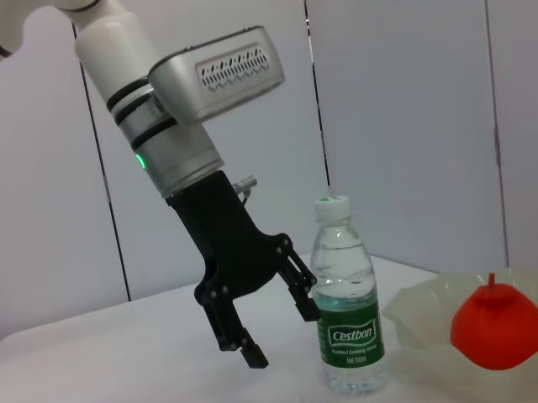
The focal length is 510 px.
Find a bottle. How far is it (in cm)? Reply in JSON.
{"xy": [349, 311], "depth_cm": 45.1}
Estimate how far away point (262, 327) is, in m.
0.66
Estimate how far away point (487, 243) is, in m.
0.68
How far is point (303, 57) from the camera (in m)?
0.95
